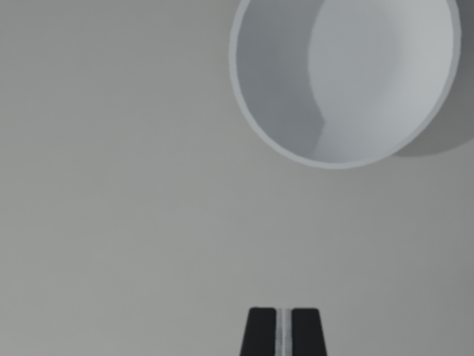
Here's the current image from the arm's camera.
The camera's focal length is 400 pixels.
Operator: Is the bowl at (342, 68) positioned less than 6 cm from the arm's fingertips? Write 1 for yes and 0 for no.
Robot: 0
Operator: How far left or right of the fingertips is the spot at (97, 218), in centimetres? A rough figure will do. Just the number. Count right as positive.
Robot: -11
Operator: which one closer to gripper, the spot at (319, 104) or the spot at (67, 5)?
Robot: spot at (319, 104)
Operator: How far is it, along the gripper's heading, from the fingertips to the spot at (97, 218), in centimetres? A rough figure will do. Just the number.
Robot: 11
